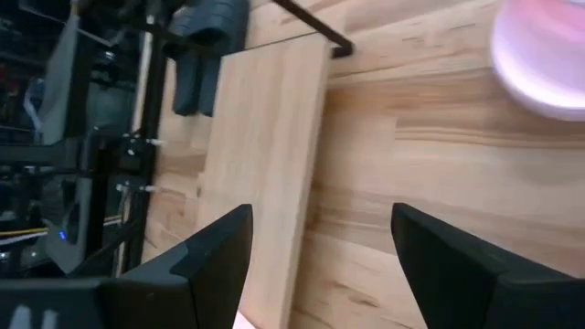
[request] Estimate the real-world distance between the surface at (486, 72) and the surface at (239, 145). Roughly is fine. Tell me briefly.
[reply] As the crow flies, the surface at (486, 72) to the surface at (239, 145) is 28 cm.
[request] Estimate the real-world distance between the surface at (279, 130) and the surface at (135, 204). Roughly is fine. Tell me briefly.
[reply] As the crow flies, the surface at (279, 130) to the surface at (135, 204) is 53 cm.
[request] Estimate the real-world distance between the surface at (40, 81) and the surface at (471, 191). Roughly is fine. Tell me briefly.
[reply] As the crow flies, the surface at (40, 81) to the surface at (471, 191) is 161 cm.
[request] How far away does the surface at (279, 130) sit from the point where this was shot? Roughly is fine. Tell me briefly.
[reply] The depth of the surface at (279, 130) is 33 cm.
